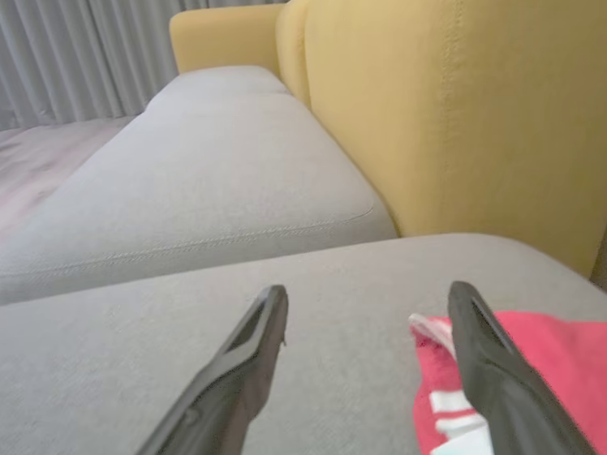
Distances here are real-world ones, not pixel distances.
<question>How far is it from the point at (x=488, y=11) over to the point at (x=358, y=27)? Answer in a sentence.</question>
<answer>The straight-line distance between the point at (x=488, y=11) and the point at (x=358, y=27) is 0.342 meters.</answer>
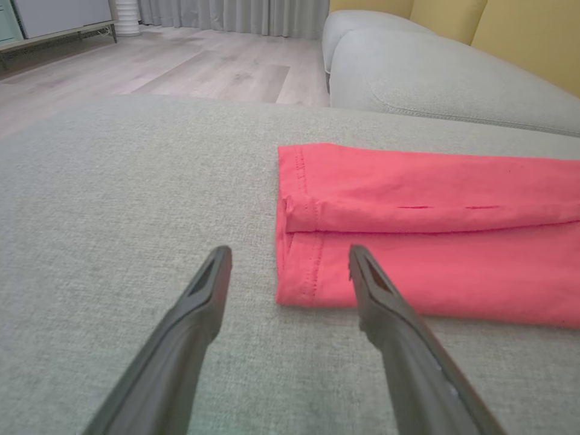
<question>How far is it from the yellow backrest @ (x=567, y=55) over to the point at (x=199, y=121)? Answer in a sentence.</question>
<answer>The straight-line distance between the yellow backrest @ (x=567, y=55) and the point at (x=199, y=121) is 1.061 meters.</answer>
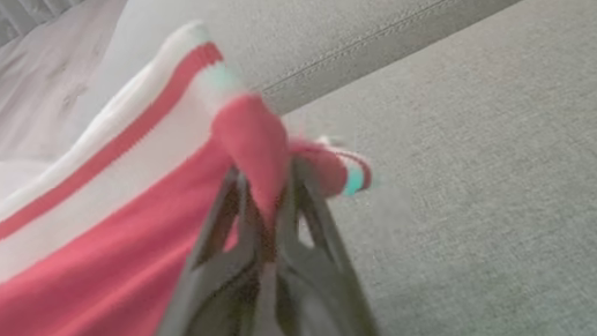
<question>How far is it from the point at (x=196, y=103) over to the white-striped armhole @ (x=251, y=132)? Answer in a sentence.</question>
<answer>The straight-line distance between the point at (x=196, y=103) and the white-striped armhole @ (x=251, y=132) is 0.016 meters.</answer>
